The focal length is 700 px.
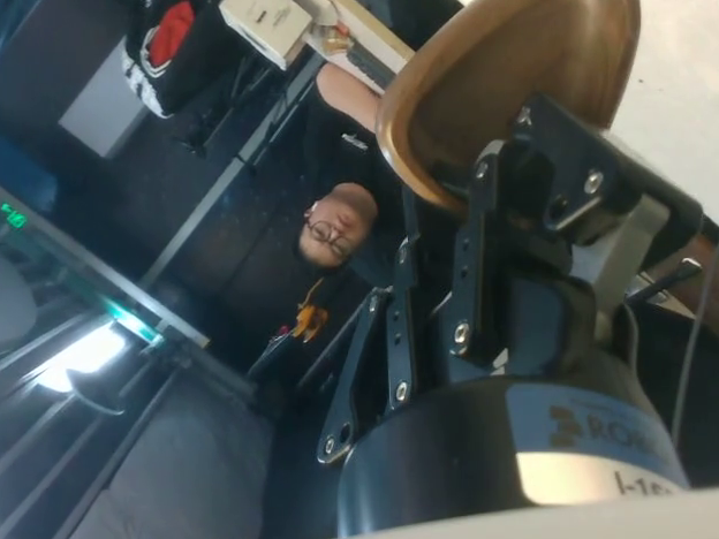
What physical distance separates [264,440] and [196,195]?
5.694ft

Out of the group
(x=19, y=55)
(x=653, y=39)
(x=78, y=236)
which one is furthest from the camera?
(x=78, y=236)

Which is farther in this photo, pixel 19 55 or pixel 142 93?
pixel 19 55

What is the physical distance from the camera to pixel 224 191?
471.3 cm

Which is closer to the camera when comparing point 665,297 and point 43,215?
point 665,297

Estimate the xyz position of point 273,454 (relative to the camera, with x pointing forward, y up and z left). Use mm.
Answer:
(4670, -1235, 573)

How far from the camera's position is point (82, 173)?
15.243ft

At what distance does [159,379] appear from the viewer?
4.541 meters

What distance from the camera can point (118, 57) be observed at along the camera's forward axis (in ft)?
14.613

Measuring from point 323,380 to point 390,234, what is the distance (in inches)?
121.55

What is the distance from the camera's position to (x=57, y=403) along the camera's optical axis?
3.636 meters

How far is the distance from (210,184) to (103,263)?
87.0 cm

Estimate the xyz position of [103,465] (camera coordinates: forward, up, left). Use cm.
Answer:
(346.7, -96.9, 126.3)

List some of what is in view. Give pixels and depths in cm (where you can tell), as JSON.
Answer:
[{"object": "person", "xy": [340, 227], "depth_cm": 195.7}, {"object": "cup", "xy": [507, 84]}]

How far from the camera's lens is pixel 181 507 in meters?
3.593

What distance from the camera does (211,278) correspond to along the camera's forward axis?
4913 millimetres

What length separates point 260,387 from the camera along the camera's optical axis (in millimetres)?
5053

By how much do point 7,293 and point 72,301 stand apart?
2.277 feet
